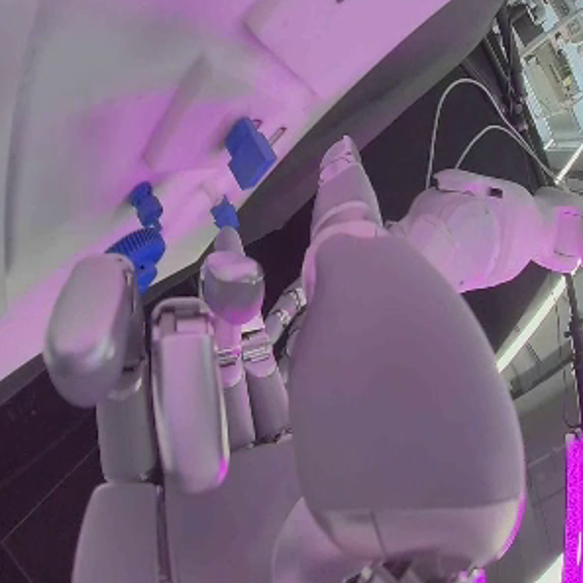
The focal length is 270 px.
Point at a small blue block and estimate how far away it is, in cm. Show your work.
Position in the image: (250, 152)
Endpoints: (230, 160), (267, 142)
Size in pixels = √((267 - 230)² + (160 - 142)²) = 41 px
Physical size ≈ 2.1 cm
Distance = focal length · physical size / size in pixels = 270 · 2.1 / 41 = 13.8 cm
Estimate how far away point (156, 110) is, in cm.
9.0
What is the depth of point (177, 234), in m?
0.222
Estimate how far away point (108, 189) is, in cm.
10.2
